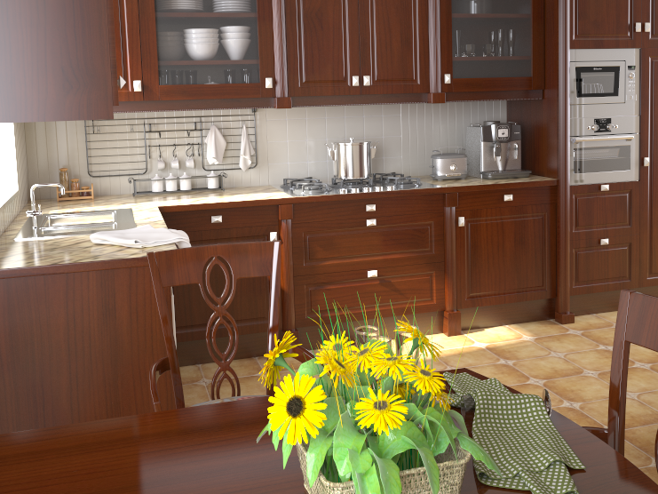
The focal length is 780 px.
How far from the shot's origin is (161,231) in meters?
2.89

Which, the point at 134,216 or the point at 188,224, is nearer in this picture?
the point at 134,216

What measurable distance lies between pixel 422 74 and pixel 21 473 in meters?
3.31

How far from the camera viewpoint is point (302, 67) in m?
3.97

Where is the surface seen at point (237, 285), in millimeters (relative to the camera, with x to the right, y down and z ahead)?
(-453, 189, 3954)

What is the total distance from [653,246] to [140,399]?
3222 millimetres

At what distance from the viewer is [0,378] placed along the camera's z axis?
2515 mm

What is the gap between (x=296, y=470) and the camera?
3.96ft

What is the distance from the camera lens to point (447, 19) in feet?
13.5

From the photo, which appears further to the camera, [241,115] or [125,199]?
[241,115]

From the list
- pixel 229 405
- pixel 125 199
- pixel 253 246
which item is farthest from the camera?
pixel 125 199

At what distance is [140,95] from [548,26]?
7.35ft

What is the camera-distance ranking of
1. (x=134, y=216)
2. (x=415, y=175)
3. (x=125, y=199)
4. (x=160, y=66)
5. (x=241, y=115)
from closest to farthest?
(x=134, y=216) < (x=160, y=66) < (x=125, y=199) < (x=241, y=115) < (x=415, y=175)

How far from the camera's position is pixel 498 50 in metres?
4.24

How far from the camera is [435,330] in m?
4.32

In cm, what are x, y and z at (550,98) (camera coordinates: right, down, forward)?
(124, -83, 430)

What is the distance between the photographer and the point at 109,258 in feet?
8.35

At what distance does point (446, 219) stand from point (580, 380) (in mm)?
1093

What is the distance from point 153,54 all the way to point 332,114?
1.17 m

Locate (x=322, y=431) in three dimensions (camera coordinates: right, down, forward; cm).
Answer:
(-1, 23, 103)

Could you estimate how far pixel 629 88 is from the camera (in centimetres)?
437

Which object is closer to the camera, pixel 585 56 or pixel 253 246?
pixel 253 246

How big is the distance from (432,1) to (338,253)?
4.67ft
